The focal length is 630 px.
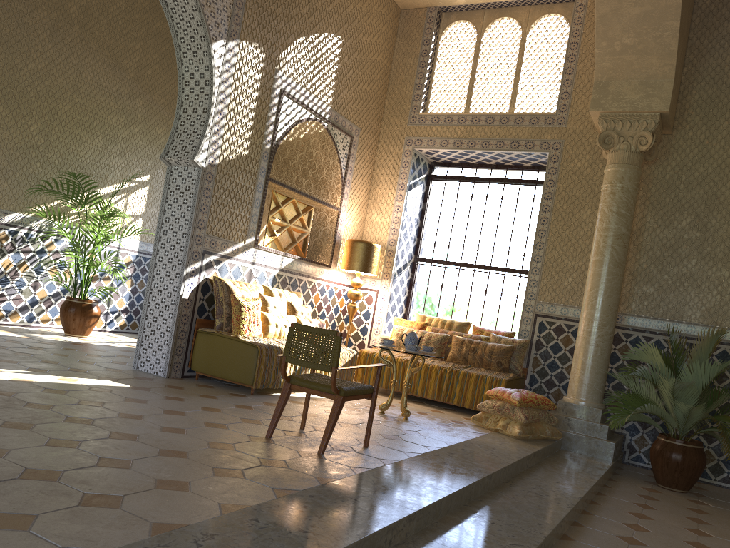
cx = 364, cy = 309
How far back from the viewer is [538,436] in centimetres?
936

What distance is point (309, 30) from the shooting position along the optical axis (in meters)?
10.9

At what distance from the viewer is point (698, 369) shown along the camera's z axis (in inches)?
352

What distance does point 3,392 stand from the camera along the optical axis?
648 cm

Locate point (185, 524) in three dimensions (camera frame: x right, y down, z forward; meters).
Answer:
(-1.08, 1.29, 3.80)

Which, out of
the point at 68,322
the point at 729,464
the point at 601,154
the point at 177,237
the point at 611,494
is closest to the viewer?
the point at 611,494

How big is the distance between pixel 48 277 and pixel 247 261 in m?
5.16

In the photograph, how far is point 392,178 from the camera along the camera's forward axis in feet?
43.8

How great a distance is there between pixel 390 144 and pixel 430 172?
1172 millimetres

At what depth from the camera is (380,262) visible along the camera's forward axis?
43.7 feet

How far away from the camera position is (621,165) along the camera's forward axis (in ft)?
33.9

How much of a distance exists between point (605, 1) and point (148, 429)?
895 centimetres

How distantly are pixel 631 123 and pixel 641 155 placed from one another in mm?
570

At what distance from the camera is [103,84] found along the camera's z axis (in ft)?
43.7

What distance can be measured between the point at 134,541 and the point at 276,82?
335 inches

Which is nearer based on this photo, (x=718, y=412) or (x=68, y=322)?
(x=718, y=412)

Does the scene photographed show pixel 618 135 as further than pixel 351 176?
No

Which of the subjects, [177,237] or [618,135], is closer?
[177,237]

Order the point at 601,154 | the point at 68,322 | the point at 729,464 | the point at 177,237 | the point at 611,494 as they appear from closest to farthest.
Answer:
1. the point at 611,494
2. the point at 177,237
3. the point at 729,464
4. the point at 601,154
5. the point at 68,322

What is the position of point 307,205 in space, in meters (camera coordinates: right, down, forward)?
(-1.10, -2.00, 12.14)

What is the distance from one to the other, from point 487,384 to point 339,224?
14.5ft

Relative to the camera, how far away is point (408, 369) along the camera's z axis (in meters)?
9.47

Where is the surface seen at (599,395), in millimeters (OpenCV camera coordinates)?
(3846, 1413, 10334)
